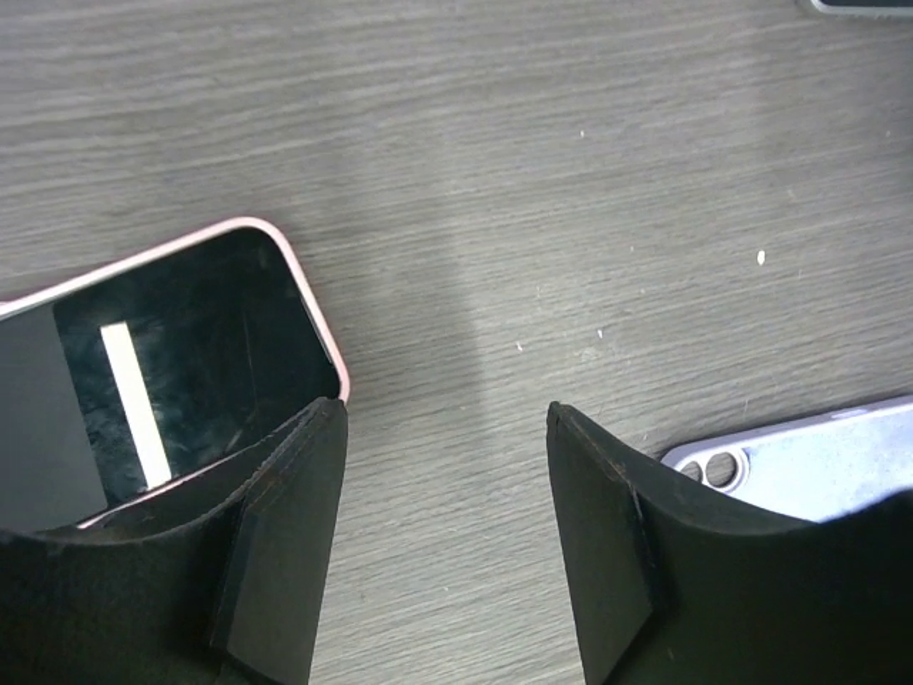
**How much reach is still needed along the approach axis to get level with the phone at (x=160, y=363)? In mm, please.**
Roughly 30 mm

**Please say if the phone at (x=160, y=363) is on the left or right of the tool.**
Left

